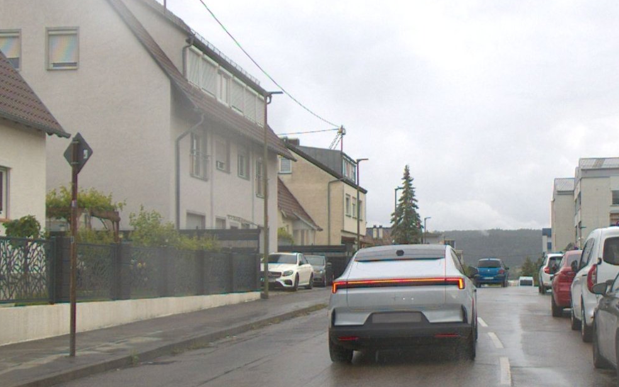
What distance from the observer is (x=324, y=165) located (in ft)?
227

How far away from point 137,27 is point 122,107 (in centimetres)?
283

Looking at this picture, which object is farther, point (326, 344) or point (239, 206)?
point (239, 206)

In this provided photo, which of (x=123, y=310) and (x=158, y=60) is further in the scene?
(x=158, y=60)

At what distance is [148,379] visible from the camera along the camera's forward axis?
42.4 ft

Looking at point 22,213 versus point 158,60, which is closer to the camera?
point 22,213

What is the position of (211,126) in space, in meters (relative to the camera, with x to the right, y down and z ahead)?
(-3.70, -2.44, 39.35)

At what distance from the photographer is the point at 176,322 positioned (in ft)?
70.3

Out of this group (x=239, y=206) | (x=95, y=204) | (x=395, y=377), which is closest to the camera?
(x=395, y=377)

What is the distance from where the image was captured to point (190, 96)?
1385 inches

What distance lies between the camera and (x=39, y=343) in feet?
54.7

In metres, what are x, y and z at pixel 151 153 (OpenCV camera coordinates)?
(-5.31, -1.26, 35.00)

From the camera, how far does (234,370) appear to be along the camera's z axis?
44.5 feet

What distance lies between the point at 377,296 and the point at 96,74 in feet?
81.6

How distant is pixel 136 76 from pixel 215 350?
64.1 ft

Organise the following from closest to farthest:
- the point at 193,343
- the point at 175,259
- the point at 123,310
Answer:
the point at 193,343, the point at 123,310, the point at 175,259

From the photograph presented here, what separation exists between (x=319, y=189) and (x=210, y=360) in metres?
53.8

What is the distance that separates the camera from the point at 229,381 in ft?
40.4

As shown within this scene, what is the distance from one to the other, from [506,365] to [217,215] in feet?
91.1

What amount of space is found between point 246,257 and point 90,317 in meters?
11.7

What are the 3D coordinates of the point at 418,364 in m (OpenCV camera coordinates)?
(1.36, 2.03, 12.54)

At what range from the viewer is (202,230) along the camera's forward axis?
32.7 metres

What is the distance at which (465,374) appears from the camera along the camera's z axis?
1209 cm
